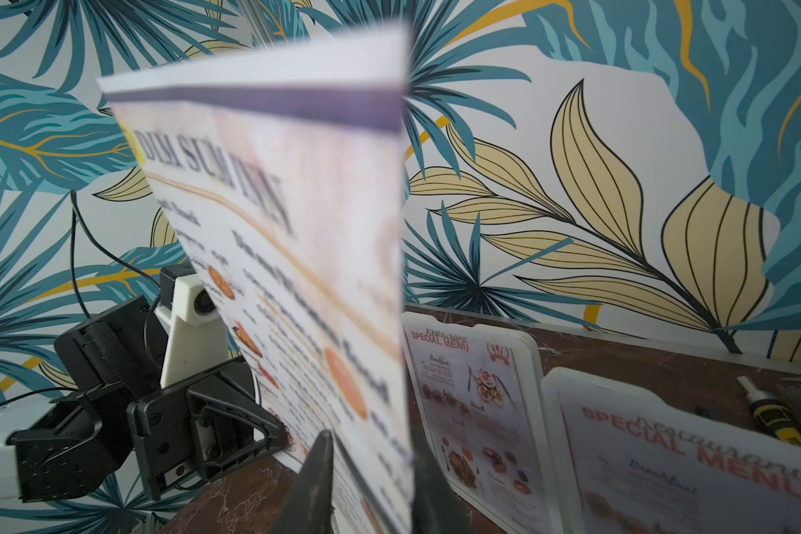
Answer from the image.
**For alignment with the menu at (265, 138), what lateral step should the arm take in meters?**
0.018 m to the left

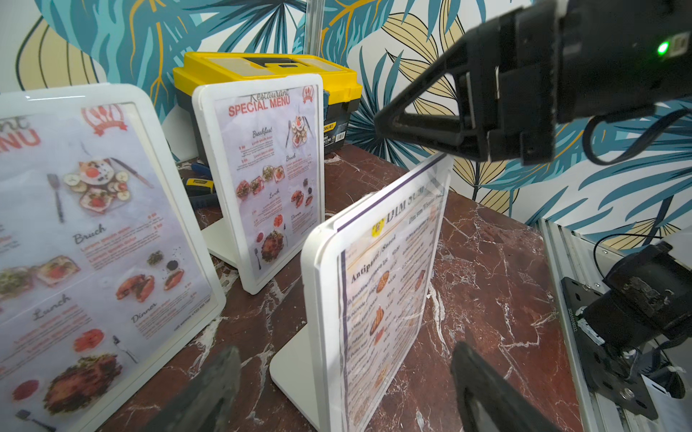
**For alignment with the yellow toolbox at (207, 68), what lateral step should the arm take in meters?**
0.204 m to the left

